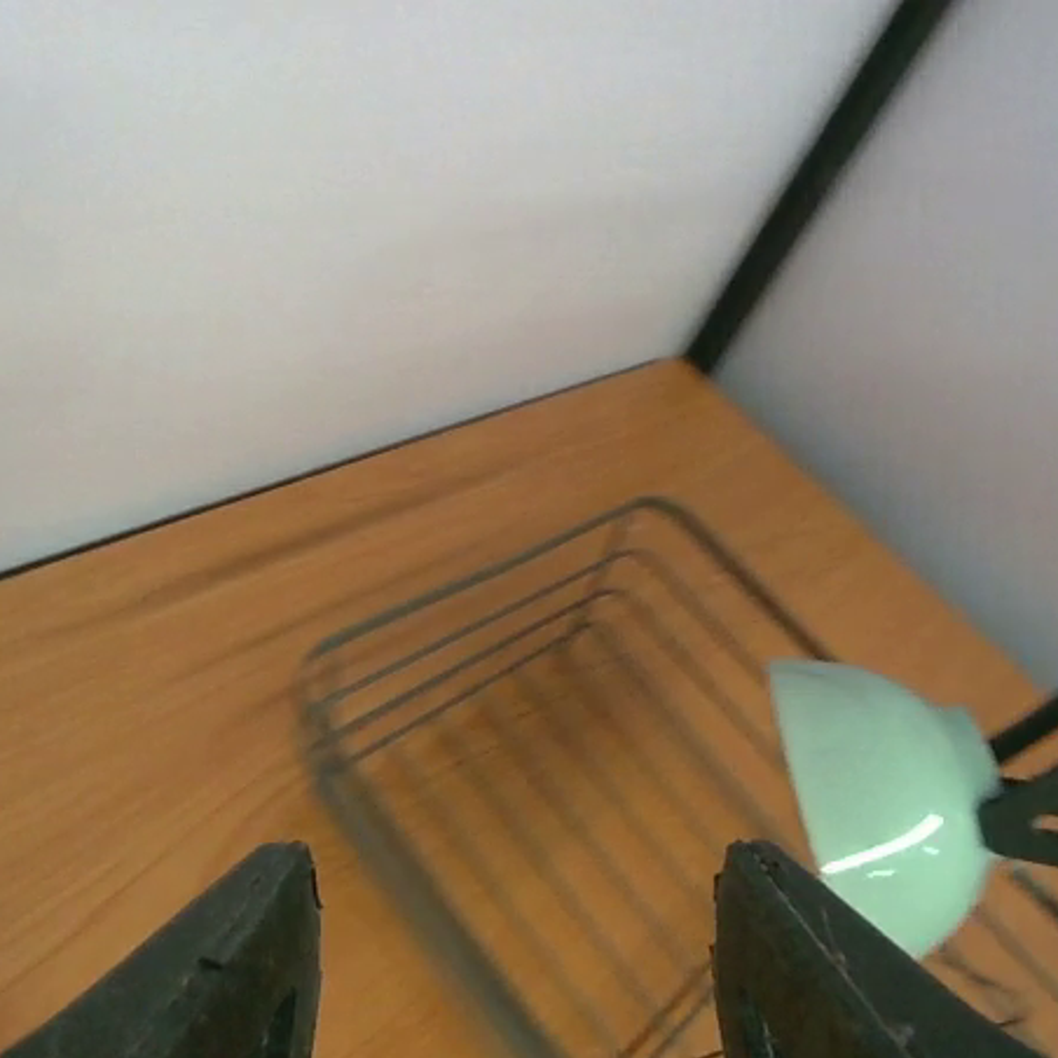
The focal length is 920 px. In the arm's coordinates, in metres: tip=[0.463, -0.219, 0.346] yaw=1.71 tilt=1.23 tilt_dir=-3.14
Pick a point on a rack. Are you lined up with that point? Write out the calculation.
Rack: at (532, 775)
Where the gripper would land if lowered vertically: below the image
Offset right in the image ≈ 0.128 m
Offset up in the image ≈ 0.225 m
Image right, in the arm's axes = (cos(yaw), sin(yaw)) = (cos(1.71), sin(1.71)) = (-0.139, 0.990)
Image up, in the arm's axes = (-sin(yaw), cos(yaw)) = (-0.990, -0.139)
Move = offset right × image right + offset up × image up = 0.128 × (-0.139, 0.990) + 0.225 × (-0.990, -0.139) = (-0.241, 0.095) m
Target = tip + move = (0.463, -0.219) + (-0.241, 0.095) = (0.222, -0.124) m
Distance to move = √((-0.241)² + 0.095²) = 0.259 m
Lined up (within 0.02 m)? 0.259 ≥ 0.02, so no
